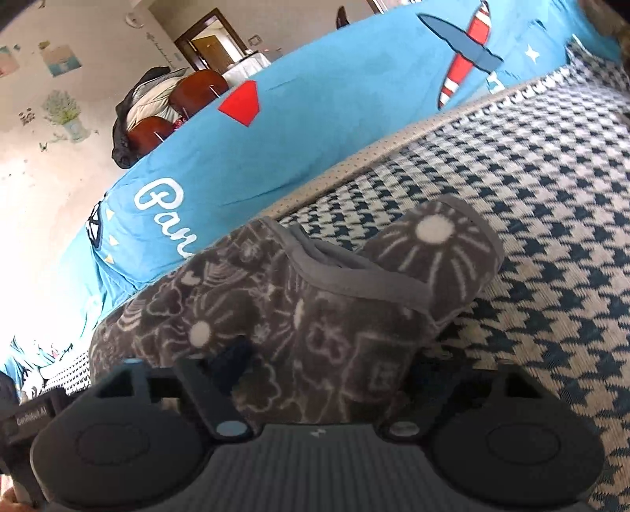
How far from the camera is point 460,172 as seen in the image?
0.227 m

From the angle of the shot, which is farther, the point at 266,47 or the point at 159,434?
the point at 266,47

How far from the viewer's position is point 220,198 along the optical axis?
37.5 centimetres

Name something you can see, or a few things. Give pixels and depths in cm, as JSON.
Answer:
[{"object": "sun-printed lobe", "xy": [437, 240], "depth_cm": 11.4}]

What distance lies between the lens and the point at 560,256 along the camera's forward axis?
133 mm

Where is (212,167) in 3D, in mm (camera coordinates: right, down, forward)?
(-139, -142, 358)

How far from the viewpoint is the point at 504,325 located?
0.134 metres

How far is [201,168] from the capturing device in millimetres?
359

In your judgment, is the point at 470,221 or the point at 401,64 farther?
the point at 401,64

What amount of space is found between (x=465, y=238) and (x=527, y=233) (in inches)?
3.55

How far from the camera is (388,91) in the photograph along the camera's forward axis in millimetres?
307

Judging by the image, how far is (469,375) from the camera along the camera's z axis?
0.252 ft

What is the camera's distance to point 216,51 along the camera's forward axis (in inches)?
120.44

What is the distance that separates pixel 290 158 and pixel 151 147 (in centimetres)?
161.3

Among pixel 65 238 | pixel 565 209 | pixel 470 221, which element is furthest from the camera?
pixel 65 238

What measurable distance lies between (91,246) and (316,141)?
42.0 centimetres

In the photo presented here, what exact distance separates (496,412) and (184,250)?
43.3 centimetres

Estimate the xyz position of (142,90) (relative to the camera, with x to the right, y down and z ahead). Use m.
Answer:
(-0.973, -1.021, 1.188)
